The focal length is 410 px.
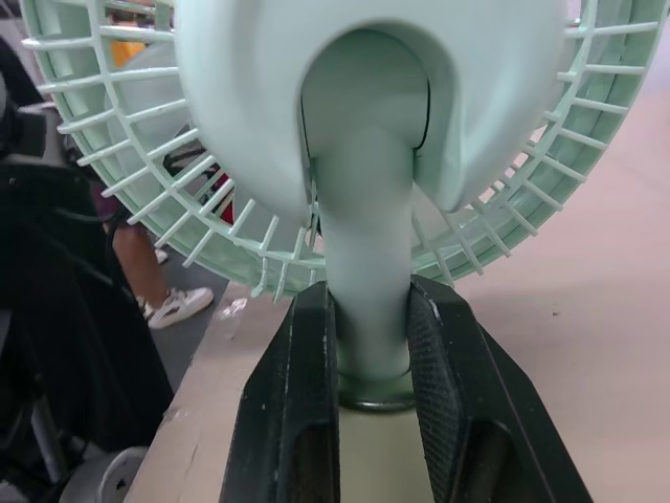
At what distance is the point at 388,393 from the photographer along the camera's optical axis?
0.09m

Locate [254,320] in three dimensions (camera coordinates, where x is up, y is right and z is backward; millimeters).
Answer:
(-47, -59, -292)

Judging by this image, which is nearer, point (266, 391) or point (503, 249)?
point (266, 391)

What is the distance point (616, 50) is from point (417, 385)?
8.9 cm

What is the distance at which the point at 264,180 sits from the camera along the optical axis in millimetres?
60

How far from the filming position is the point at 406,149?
68mm

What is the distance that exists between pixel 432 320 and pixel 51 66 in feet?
0.31

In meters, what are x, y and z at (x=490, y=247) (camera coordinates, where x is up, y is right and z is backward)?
(0.002, 0.042, -0.113)

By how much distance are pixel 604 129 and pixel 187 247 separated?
110 millimetres

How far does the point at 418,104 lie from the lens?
0.208ft

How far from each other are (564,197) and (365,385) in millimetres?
71

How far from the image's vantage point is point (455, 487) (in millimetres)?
64

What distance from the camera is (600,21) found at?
0.09 metres

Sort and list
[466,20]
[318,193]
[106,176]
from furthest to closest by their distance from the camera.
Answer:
1. [106,176]
2. [318,193]
3. [466,20]

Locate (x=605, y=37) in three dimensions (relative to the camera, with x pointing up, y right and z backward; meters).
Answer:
(0.050, 0.061, -0.092)

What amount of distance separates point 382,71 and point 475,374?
1.89 inches

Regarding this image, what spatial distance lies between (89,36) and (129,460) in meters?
0.32

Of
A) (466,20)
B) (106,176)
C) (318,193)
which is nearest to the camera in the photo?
(466,20)

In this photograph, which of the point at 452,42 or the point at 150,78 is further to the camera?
the point at 150,78

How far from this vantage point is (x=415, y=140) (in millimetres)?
67

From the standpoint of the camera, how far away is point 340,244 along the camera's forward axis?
0.251ft

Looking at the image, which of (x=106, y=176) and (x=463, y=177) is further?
(x=106, y=176)

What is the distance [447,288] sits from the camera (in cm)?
8.1
